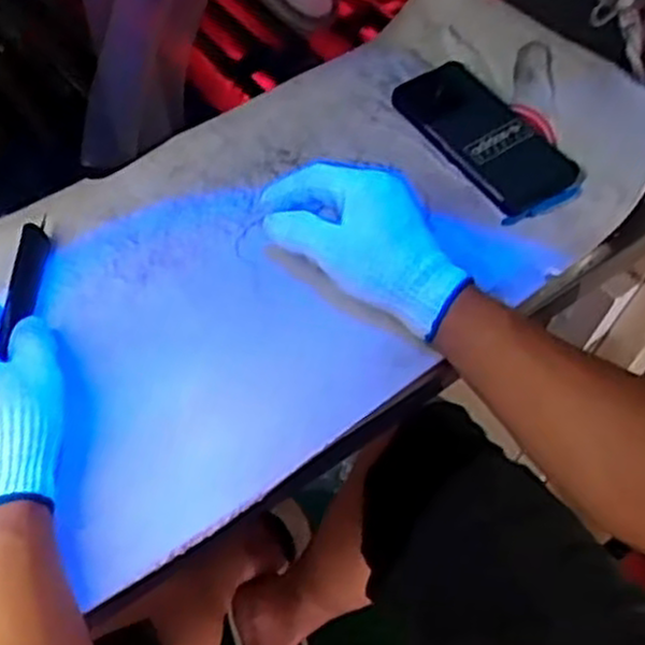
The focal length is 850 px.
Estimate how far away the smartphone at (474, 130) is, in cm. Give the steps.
Opposite edges: (420, 75), (555, 204)
Actual size parallel to the image plane ~ 16.6 cm
Size in pixels = sqrt((555 - 420)**2 + (204 - 75)**2) = 187 px
Distance = focal length * actual size / size in pixels = 850 * 16.6 / 187 = 75.5 cm
